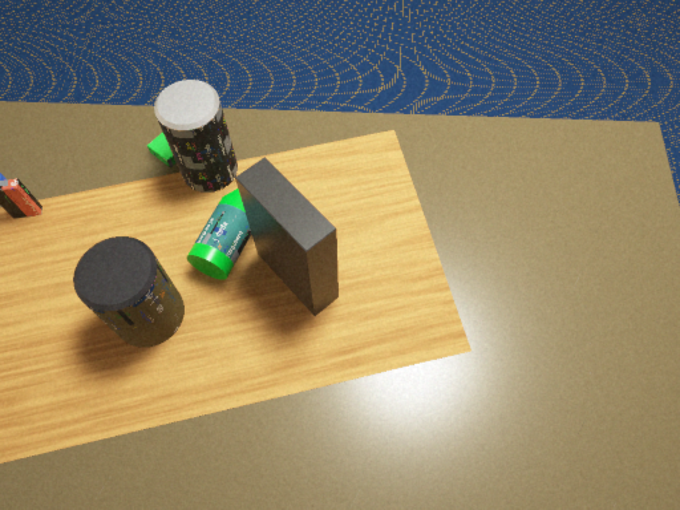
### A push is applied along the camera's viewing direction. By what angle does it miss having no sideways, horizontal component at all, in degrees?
27

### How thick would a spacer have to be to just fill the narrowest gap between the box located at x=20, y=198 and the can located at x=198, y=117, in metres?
0.163

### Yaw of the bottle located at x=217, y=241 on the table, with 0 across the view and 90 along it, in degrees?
67

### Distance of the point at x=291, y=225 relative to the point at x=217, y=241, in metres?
0.141

